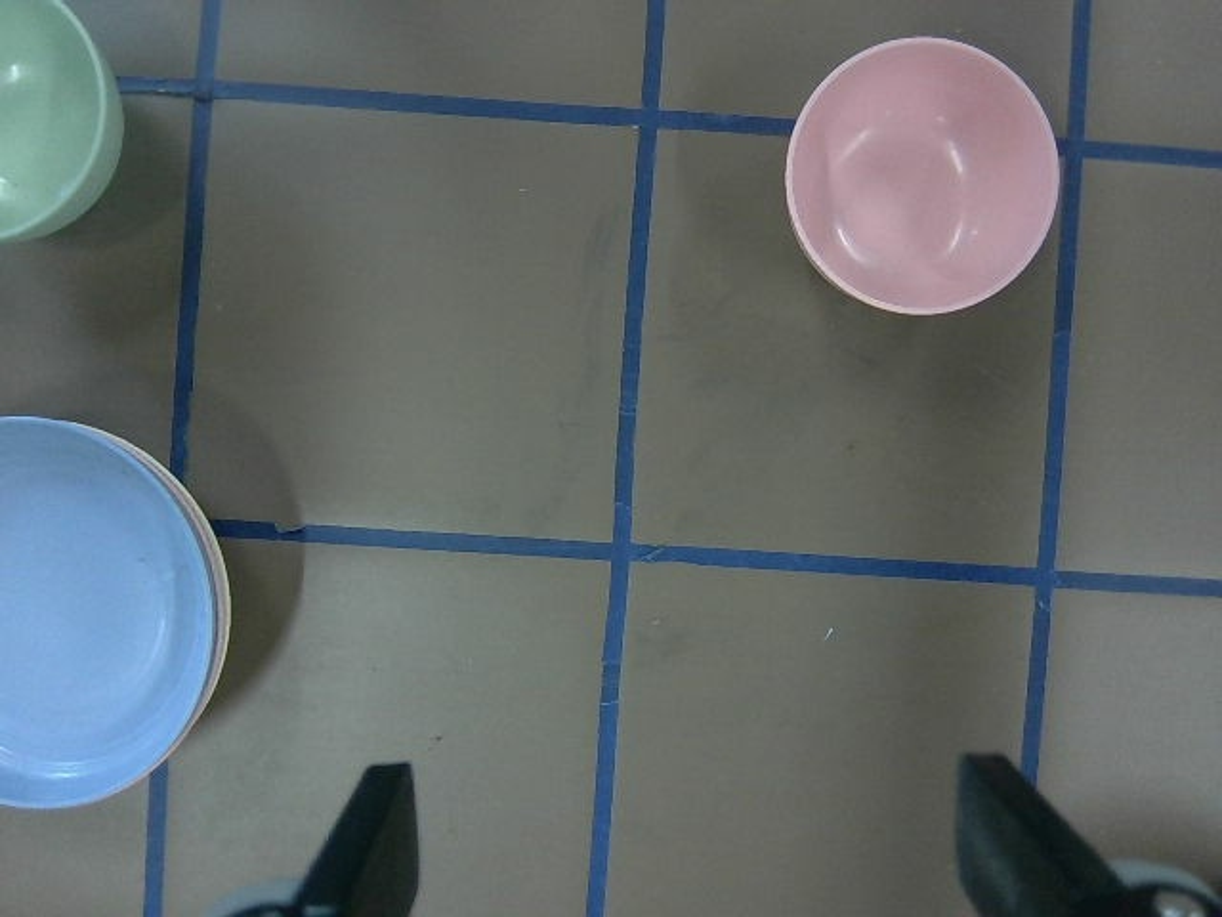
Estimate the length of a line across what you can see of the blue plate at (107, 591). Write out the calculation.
Physical size ≈ 18.6 cm
Opposite edges: (108, 438), (108, 795)
Size in the image = 795 - 438 = 357 px
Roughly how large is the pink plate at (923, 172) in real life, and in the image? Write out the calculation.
Physical size ≈ 13.7 cm
Opposite edges: (923, 39), (923, 314)
Size in the image = 314 - 39 = 275 px
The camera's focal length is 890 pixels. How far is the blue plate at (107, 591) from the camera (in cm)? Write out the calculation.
Distance = focal length * physical size / size in the image = 890 * 18.6 / 357 = 46.4 cm
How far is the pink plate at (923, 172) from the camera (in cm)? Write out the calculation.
Distance = focal length * physical size / size in the image = 890 * 13.7 / 275 = 44.3 cm
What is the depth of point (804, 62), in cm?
48.3
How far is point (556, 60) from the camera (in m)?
0.481
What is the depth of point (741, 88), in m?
0.483
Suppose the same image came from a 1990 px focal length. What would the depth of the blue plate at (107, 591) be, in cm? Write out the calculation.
Distance = focal length * physical size / size in the image = 1990 * 18.6 / 357 = 103.7 cm
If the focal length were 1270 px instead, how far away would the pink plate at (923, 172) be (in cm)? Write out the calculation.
Distance = focal length * physical size / size in the image = 1270 * 13.7 / 275 = 63.3 cm
